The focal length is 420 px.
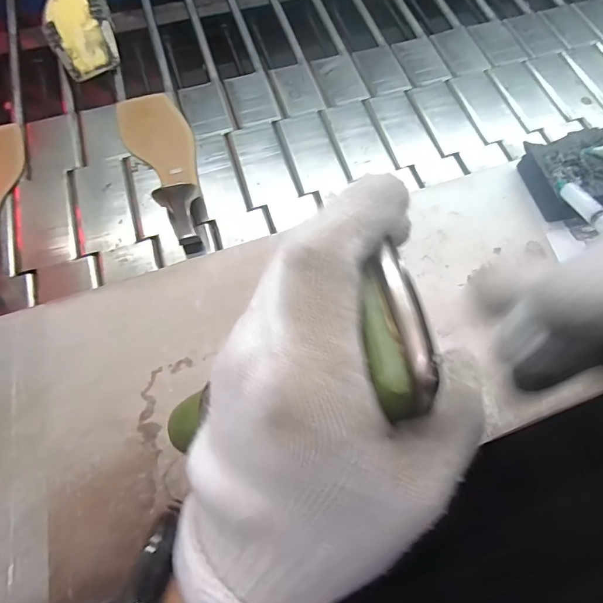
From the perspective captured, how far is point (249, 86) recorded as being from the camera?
58.7cm

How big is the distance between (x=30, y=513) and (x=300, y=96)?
0.537m

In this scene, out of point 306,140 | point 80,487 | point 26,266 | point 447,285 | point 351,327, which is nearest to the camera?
point 351,327

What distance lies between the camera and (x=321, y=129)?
550 millimetres

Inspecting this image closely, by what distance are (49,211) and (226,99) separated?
0.853ft

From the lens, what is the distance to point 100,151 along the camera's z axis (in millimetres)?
552

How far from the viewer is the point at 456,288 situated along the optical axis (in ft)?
1.275

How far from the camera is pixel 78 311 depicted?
0.399 metres

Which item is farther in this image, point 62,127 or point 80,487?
point 62,127

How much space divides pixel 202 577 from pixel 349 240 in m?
0.123

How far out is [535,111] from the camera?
0.548 m

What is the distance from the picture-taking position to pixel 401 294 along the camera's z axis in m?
0.141

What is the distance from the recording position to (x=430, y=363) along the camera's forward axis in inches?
5.18

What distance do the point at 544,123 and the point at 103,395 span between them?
61.5cm

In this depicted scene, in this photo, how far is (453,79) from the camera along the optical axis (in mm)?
582

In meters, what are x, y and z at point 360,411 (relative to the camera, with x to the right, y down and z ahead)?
(0.019, 0.034, 0.132)

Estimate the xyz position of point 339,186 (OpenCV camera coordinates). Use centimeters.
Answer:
(4.9, -14.2, 51.2)

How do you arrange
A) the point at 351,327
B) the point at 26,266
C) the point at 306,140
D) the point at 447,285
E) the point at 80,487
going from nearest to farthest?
the point at 351,327 < the point at 80,487 < the point at 447,285 < the point at 26,266 < the point at 306,140

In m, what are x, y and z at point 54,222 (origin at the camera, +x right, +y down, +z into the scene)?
(-0.277, -0.091, 0.514)

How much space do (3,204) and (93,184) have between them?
98 mm

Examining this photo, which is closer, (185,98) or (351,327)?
(351,327)

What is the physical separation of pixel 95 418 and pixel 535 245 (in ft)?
1.417

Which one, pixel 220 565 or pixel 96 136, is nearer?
pixel 220 565
